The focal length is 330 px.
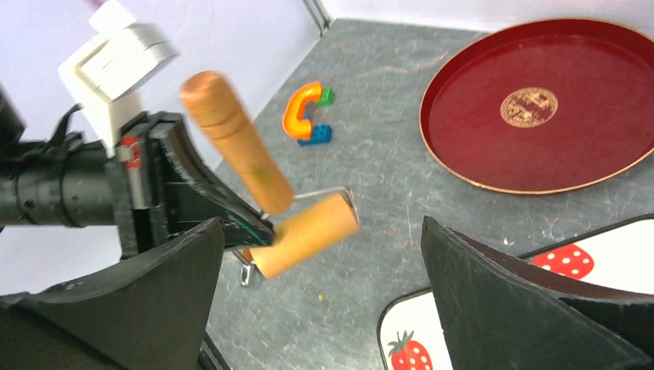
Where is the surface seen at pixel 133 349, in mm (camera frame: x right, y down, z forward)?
(-46, 39, 79)

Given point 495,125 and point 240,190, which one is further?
point 240,190

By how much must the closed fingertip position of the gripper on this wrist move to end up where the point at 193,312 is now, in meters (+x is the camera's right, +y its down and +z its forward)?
(-0.044, 0.027, -0.035)

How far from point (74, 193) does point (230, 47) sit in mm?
624

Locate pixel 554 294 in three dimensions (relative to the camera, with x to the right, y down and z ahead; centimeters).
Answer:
(4.6, 2.2, 6.6)

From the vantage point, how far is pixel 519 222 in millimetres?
412

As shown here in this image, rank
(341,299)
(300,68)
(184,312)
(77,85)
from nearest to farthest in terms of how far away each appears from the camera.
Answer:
(184,312) → (77,85) → (341,299) → (300,68)

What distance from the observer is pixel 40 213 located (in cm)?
21.1

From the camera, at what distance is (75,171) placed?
21.1 centimetres

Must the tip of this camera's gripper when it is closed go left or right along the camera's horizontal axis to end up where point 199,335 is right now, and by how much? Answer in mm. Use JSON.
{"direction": "left", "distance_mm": 44}

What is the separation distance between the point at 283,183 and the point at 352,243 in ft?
0.914

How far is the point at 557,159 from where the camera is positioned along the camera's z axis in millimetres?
420

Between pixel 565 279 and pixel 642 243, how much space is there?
14.86 inches

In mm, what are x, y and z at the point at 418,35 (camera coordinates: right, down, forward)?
(184, -300, 658)

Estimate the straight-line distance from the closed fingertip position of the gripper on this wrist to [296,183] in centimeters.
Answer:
47.3

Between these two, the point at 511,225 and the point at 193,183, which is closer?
the point at 193,183

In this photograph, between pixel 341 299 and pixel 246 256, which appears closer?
pixel 341 299

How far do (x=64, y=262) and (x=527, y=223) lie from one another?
0.844m

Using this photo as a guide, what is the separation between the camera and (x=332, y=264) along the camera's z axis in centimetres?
50.5

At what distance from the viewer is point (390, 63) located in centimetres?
65.7

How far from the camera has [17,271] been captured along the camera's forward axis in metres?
0.633

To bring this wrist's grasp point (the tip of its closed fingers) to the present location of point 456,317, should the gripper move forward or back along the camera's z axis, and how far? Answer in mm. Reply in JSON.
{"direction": "back", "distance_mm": 41}

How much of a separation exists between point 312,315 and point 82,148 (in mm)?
364

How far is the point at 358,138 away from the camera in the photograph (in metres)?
0.602

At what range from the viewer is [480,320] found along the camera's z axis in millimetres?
93

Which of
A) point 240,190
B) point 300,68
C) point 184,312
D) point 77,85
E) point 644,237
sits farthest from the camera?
point 300,68

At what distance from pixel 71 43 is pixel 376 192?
1.863ft
